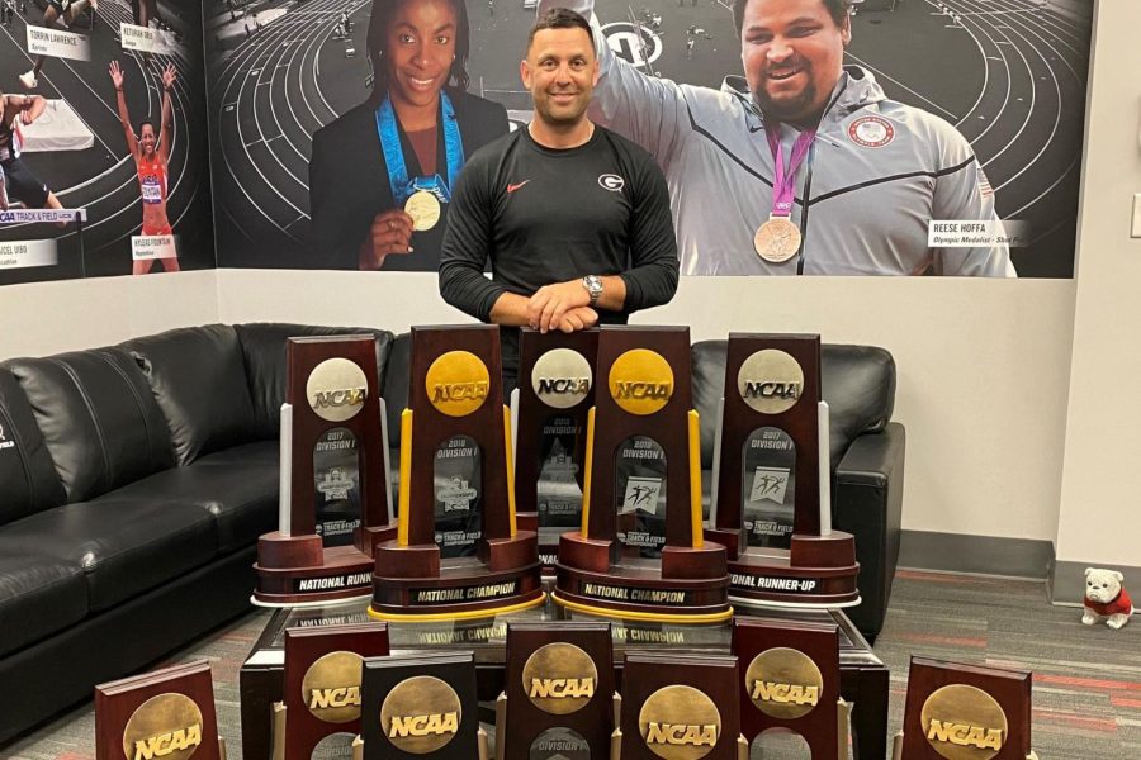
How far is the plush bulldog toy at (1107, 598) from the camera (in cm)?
352.1
